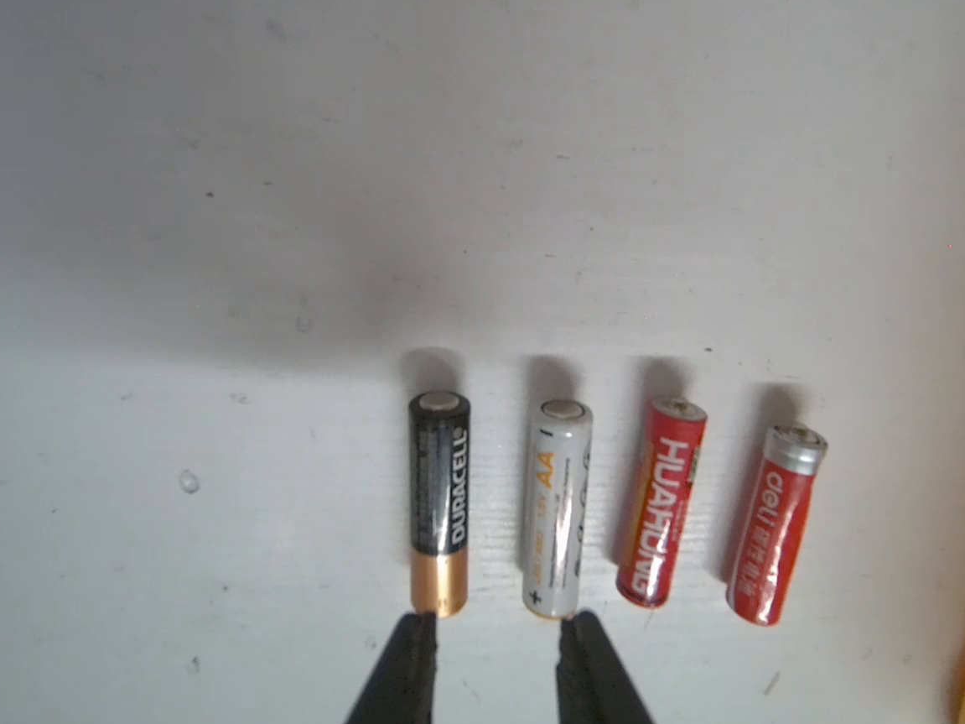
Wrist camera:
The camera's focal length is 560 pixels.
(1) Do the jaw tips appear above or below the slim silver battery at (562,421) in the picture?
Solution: Below.
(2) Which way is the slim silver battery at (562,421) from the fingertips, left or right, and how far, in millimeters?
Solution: 13 mm right.
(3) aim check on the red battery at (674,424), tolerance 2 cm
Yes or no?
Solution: No.
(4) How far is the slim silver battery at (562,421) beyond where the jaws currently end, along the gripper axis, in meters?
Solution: Approximately 0.039 m.
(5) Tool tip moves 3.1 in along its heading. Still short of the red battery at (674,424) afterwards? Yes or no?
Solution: No.
